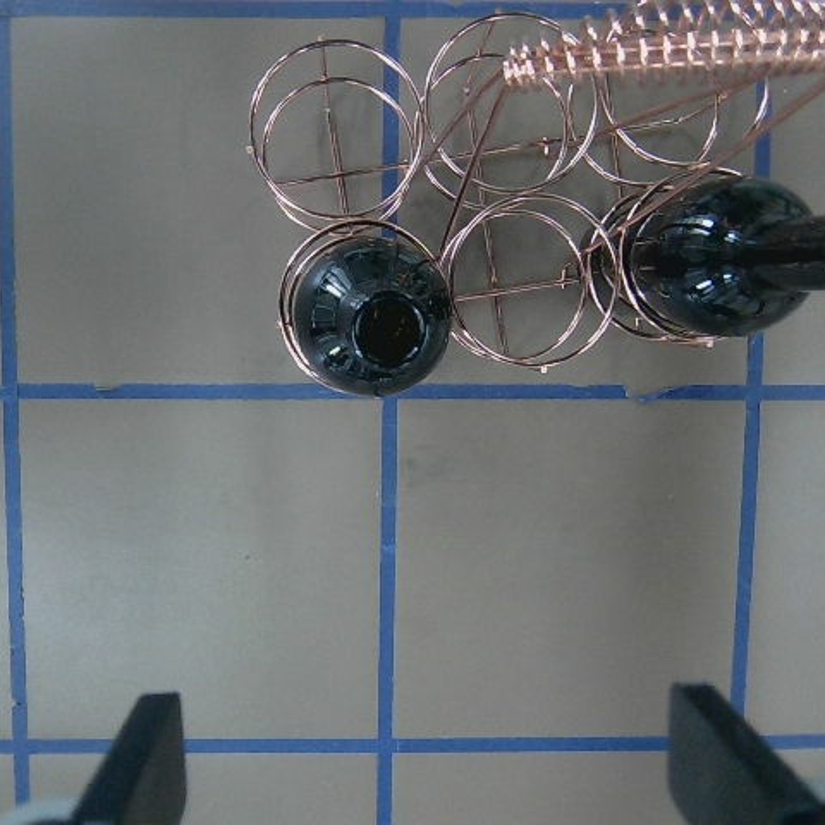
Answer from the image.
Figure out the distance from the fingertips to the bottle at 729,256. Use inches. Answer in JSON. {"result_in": 10.0}
